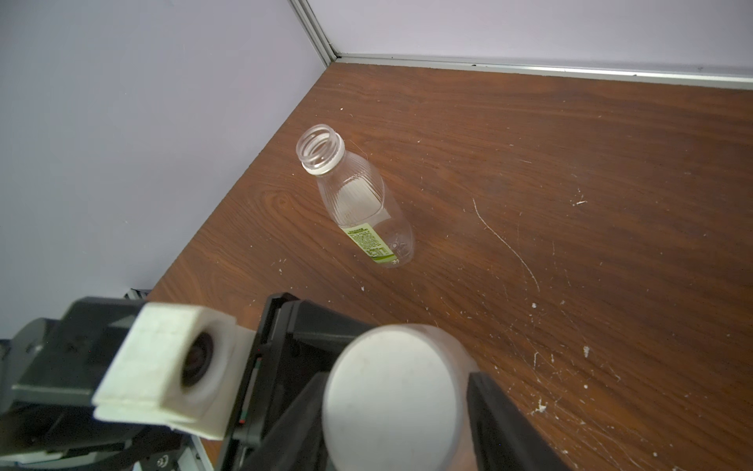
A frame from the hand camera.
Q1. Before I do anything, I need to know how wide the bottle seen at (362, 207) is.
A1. 6.4 cm

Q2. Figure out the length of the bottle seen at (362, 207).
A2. 19.2 cm

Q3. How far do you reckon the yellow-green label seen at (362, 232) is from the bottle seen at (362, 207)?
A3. 3.2 cm

